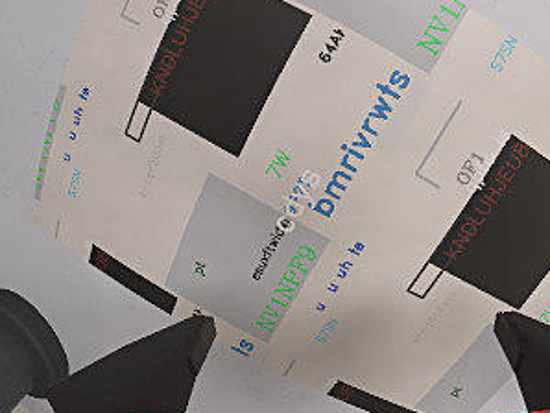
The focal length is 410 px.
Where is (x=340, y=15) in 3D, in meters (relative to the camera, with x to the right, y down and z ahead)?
(0.025, -0.079, 0.157)

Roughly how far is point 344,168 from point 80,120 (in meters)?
0.140

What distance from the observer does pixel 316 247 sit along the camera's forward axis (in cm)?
19.2

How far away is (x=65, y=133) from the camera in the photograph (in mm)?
206

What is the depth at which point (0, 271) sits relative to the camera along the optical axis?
257 millimetres

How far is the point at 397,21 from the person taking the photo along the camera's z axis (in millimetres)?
152

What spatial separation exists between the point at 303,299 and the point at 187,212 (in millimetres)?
72

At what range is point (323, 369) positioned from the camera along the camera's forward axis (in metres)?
0.216

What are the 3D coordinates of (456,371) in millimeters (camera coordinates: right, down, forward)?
(97, 93, 199)

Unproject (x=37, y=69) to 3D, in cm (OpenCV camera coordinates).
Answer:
(-13.7, -7.4, 19.8)

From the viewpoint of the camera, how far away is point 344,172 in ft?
0.583

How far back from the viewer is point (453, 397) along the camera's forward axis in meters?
0.205

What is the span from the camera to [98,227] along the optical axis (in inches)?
8.62

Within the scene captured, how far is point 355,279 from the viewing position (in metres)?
0.193
